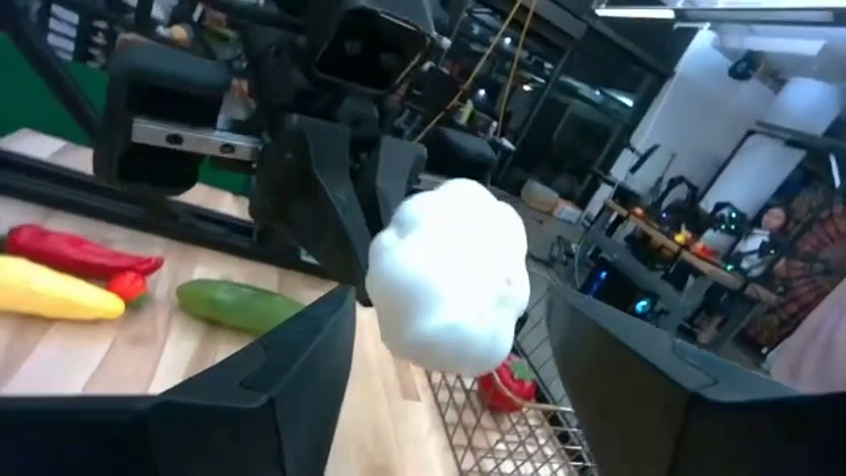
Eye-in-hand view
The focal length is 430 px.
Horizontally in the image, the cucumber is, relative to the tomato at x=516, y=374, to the left.
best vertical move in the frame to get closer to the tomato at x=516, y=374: down
